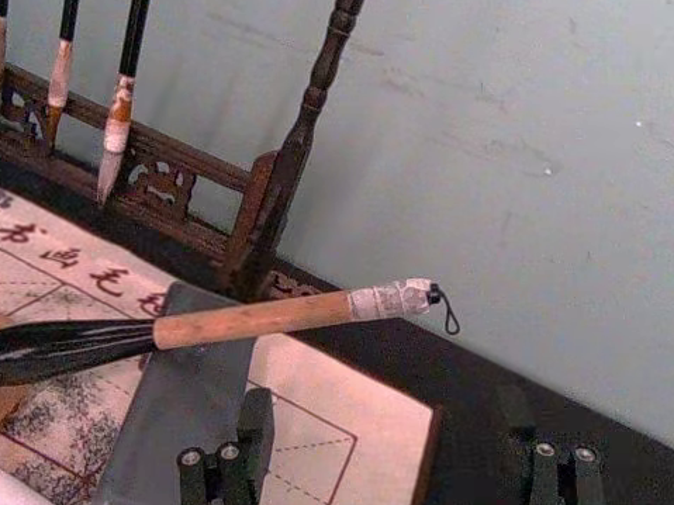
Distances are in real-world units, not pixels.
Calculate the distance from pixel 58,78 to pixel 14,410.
Just about 0.177m.
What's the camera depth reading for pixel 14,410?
0.267m, roughly.
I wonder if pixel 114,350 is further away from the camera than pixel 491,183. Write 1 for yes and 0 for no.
0
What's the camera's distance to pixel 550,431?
Somewhere near 0.392m.
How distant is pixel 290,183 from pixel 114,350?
0.128m
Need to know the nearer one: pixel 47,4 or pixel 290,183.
pixel 290,183
